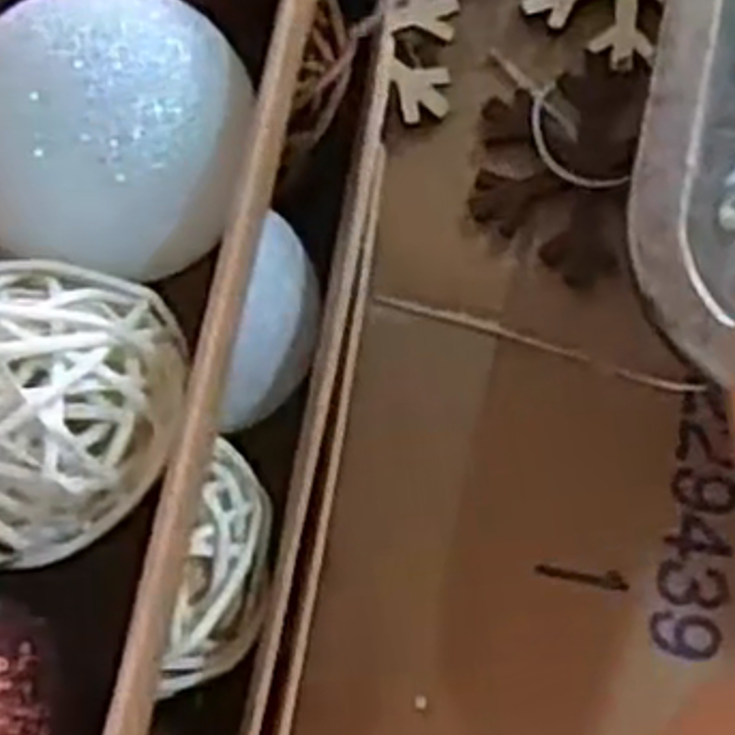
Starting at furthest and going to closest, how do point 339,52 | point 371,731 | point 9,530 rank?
point 371,731
point 339,52
point 9,530

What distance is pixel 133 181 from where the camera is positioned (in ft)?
0.568

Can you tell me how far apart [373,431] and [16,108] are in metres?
0.159

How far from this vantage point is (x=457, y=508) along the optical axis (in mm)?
318

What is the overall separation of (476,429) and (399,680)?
0.056 m

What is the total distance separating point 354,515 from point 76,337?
0.154 metres

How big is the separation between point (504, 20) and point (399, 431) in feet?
0.364

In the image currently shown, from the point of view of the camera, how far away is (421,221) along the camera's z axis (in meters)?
0.342

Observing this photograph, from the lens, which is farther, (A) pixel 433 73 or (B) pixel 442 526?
(A) pixel 433 73

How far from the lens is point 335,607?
308mm

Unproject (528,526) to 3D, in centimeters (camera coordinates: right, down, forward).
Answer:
(3.5, 3.4, 31.8)

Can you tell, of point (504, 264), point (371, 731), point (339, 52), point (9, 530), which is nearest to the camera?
point (9, 530)

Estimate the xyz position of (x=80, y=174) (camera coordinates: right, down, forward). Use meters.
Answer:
(-0.034, -0.023, 0.174)

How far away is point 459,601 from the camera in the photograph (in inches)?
12.29

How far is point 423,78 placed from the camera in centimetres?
34.9

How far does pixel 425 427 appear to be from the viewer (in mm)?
322

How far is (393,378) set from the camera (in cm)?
32.5

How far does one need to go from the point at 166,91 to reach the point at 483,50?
7.70 inches

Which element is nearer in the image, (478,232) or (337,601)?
(337,601)

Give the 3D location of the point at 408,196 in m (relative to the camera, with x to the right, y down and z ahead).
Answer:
(0.010, -0.041, 0.344)

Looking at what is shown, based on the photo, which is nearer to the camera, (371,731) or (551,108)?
(371,731)

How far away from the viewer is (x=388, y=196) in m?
0.343
